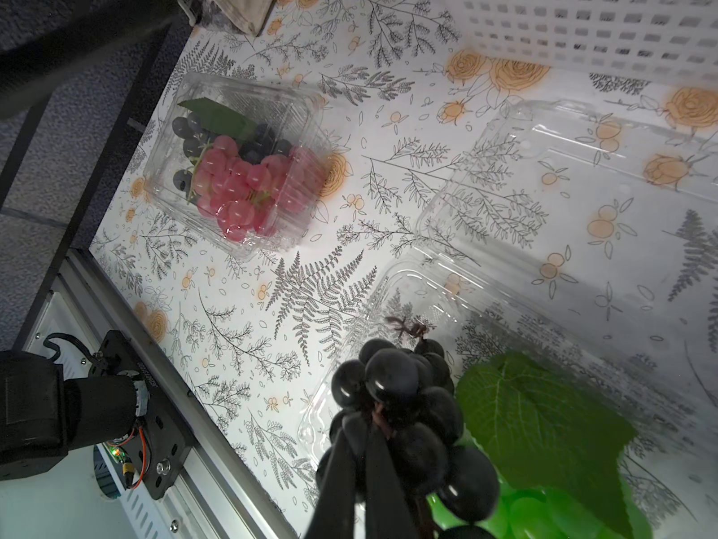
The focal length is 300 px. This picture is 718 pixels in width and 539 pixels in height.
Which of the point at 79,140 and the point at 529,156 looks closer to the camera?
the point at 529,156

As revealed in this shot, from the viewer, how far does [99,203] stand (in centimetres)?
49.1

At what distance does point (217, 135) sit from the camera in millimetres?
262

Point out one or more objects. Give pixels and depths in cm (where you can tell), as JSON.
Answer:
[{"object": "open container", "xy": [309, 421], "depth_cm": 24.5}, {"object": "closed container", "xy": [181, 196]}, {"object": "desk", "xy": [247, 304], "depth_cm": 29.8}]

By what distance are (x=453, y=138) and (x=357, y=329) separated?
15.9 centimetres

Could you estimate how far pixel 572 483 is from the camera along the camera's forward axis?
0.374 feet

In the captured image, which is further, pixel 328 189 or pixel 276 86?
pixel 276 86

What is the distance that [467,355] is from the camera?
0.20 meters

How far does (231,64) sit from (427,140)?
29.7 centimetres

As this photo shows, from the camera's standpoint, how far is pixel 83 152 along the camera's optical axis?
0.45 m

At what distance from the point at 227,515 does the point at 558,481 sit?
27.4 cm

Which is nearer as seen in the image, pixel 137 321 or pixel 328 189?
pixel 328 189

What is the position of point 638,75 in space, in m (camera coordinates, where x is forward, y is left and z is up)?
(0.191, -0.174, 0.113)

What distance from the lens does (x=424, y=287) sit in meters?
0.23

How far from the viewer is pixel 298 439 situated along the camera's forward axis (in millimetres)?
246

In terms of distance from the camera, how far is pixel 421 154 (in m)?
0.25

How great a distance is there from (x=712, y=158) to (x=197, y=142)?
36.2 cm

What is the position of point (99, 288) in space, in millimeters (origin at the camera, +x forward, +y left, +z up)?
(426, 372, -25)
